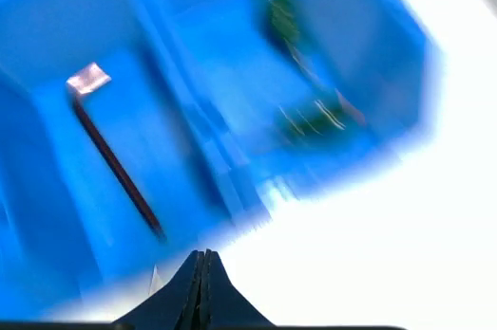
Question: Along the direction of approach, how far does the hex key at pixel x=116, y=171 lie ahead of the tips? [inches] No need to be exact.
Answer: approximately 7 in

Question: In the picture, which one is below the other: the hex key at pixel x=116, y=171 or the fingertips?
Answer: the fingertips

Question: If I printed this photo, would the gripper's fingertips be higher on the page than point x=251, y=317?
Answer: yes

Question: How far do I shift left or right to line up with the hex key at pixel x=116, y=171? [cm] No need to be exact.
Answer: left: 9 cm

